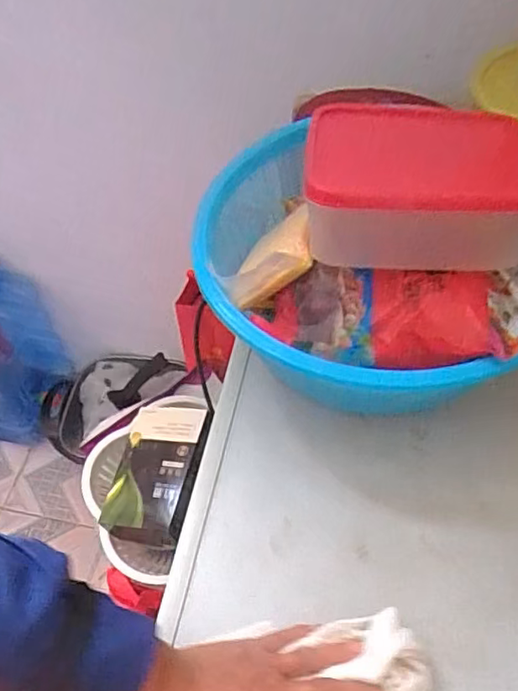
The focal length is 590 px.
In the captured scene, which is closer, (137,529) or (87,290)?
(137,529)

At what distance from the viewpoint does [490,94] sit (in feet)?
2.210

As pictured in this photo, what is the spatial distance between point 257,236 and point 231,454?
25.2cm

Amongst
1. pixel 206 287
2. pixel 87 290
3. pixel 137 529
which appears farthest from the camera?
pixel 87 290

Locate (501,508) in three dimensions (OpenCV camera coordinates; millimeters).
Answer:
(208, 141, 492)

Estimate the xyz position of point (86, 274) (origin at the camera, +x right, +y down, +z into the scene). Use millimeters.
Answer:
(-370, -135, 1334)

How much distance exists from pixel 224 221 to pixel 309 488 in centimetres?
29.1

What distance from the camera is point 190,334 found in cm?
92.4

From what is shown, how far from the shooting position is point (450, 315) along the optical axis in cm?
46.9

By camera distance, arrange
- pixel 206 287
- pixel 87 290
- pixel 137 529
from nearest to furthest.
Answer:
pixel 206 287 → pixel 137 529 → pixel 87 290

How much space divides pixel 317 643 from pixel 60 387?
1166 millimetres

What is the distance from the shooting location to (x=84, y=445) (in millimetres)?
854

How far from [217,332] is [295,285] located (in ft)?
1.337

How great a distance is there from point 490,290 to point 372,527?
20.7 cm

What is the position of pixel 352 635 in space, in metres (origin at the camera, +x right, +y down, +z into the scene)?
(0.069, 0.213, 0.399)

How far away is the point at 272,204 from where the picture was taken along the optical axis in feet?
2.157

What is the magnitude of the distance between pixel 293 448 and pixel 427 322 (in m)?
0.156

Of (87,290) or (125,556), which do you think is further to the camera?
(87,290)

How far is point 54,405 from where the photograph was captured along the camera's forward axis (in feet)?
4.658

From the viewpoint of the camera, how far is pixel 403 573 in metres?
0.451

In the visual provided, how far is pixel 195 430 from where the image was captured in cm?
77.9

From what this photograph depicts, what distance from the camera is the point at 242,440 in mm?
540
